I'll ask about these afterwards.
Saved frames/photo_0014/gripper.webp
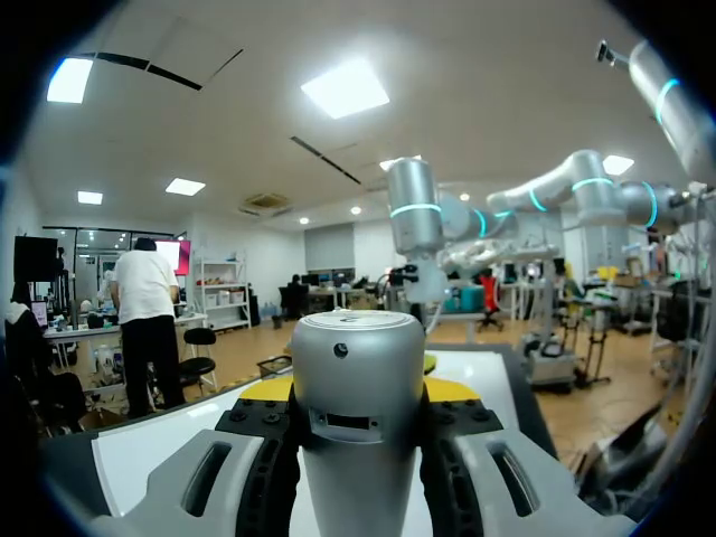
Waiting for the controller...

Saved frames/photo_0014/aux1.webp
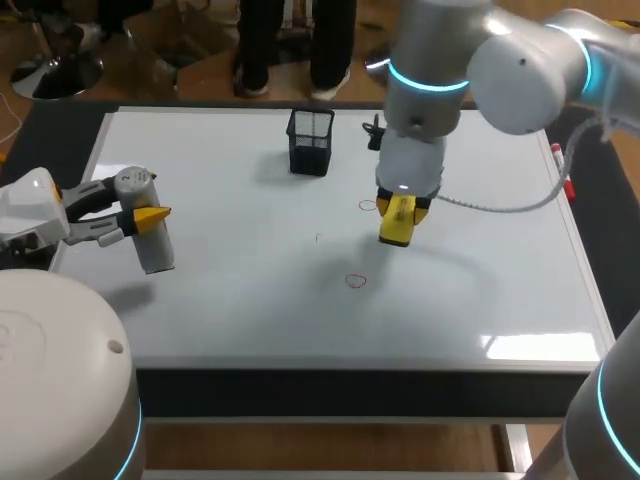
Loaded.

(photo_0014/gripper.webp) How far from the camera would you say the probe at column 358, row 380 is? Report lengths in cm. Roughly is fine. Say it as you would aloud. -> seven centimetres
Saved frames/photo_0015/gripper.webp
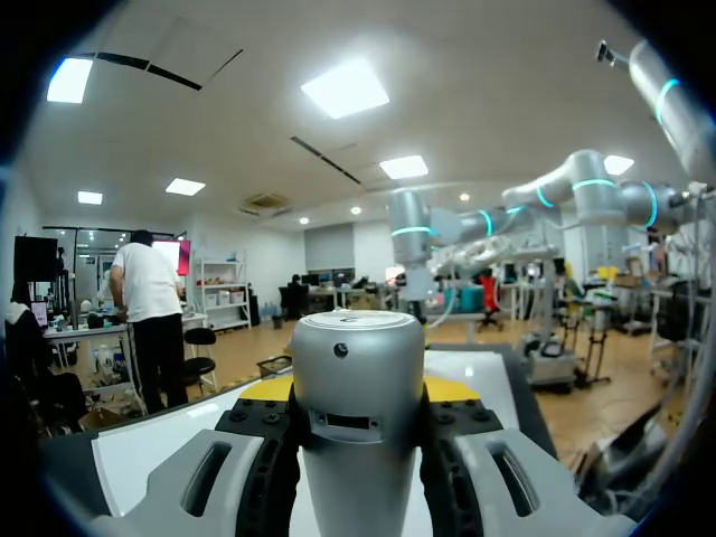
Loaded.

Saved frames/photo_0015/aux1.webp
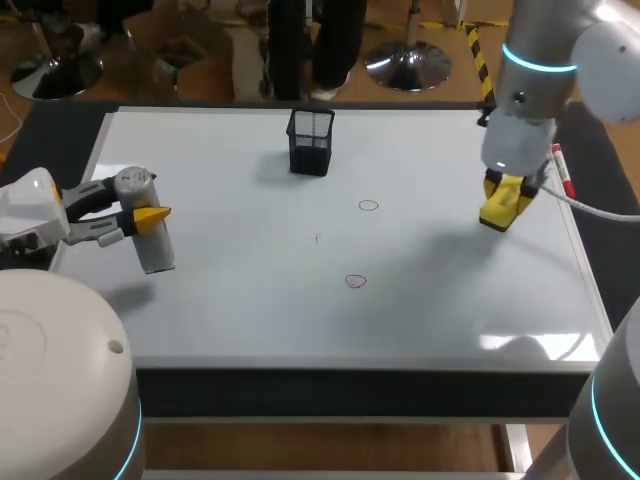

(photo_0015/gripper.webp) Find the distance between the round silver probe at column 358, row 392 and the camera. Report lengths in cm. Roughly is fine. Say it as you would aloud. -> seven centimetres
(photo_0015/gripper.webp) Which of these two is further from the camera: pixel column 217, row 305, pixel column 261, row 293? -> pixel column 261, row 293
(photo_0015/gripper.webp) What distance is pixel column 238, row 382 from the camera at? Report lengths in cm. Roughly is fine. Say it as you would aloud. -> two hundred four centimetres
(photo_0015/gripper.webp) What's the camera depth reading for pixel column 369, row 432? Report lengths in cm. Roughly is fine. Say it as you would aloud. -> seven centimetres
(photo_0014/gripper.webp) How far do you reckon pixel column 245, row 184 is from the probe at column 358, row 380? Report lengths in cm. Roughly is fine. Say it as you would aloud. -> four hundred four centimetres
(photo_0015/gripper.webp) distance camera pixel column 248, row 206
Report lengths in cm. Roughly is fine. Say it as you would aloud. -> four hundred thirty-two centimetres
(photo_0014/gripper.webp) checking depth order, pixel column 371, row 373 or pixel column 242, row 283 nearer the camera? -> pixel column 371, row 373
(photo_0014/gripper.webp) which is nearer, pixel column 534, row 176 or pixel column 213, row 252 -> pixel column 534, row 176
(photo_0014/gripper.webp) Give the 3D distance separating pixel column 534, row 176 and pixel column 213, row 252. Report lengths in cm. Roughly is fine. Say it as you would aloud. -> six hundred thirty-seven centimetres
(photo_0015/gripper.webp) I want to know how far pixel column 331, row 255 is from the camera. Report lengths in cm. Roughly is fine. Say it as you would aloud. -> five hundred eighty-one centimetres
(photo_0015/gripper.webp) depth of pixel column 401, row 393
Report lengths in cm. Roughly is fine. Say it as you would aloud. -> seven centimetres
